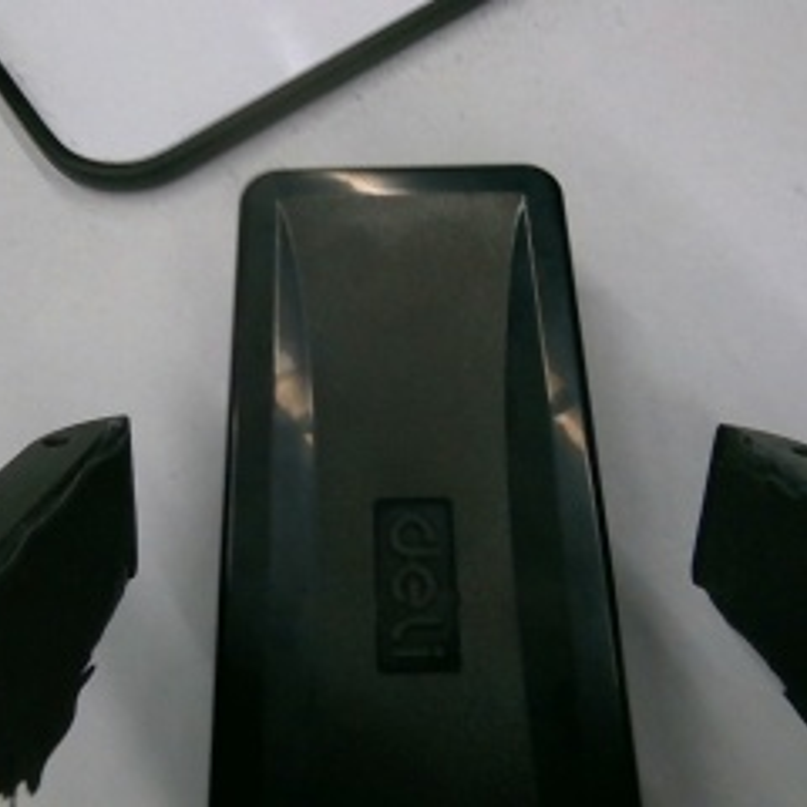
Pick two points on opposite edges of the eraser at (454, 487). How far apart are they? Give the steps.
Physical span ≈ 4.6 cm
Opposite edges: (230, 487), (596, 487)
Span in pixels = 596 − 230 = 366 px
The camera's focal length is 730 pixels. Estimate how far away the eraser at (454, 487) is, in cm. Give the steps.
Distance from the camera = focal length × physical span ÷ span in pixels = 730 × 4.6 ÷ 366 = 9.2 cm
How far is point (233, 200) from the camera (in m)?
0.139
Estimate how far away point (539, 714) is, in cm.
8.3
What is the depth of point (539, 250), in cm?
10.3
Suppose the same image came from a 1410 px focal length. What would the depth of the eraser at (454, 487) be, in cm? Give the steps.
Distance from the camera = focal length × physical span ÷ span in pixels = 1410 × 4.6 ÷ 366 = 17.7 cm
